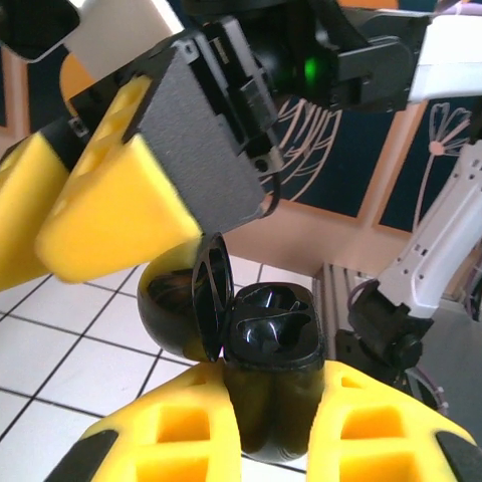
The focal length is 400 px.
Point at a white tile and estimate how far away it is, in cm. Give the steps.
Position in the image: (99, 379)
Edges: (60, 367), (139, 389)
Size in pixels = √((139 - 60)² + (389 - 367)²) = 82 px
Physical size ≈ 9.4 cm
Distance from the camera = focal length · physical size / size in pixels = 400 · 9.4 / 82 = 45.9 cm
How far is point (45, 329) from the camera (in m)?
0.494
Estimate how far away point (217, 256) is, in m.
0.101
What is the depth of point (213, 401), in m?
0.070
